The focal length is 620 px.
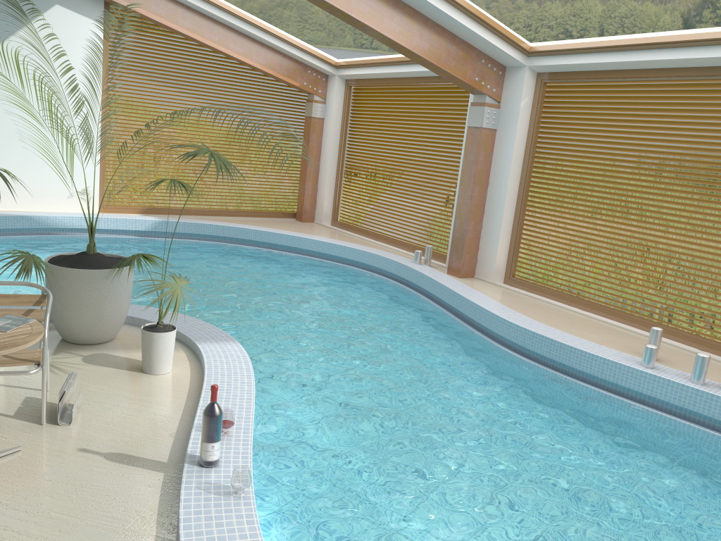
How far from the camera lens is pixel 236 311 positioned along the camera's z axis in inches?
285

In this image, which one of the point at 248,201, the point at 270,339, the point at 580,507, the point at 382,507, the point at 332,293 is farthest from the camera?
the point at 248,201

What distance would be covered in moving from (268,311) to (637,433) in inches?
163

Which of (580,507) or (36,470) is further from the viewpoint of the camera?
(580,507)

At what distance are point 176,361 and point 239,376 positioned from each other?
2.21 ft

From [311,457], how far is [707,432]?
11.3ft

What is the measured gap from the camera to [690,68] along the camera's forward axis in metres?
6.87

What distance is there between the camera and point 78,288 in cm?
472

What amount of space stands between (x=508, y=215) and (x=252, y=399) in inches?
230

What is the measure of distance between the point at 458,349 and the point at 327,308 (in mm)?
1816

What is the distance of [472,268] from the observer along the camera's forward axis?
9.34 meters

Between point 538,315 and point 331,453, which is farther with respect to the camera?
point 538,315

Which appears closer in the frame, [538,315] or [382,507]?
[382,507]

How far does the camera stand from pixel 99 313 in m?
4.83

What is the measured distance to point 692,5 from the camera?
13.7 meters

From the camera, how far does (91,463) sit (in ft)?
10.8

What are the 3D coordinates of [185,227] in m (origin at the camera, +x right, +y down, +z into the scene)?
(-3.12, -0.76, 11.14)

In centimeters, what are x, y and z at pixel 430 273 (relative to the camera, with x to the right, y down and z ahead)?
(100, 5, 894)

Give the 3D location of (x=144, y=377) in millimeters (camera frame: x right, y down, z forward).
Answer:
(-1544, 763, 4468)

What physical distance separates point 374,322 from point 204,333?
259 cm

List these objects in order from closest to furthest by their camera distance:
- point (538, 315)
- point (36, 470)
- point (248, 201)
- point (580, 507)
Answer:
point (36, 470), point (580, 507), point (538, 315), point (248, 201)

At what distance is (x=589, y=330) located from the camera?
23.4 feet

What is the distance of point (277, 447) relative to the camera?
4.21 metres
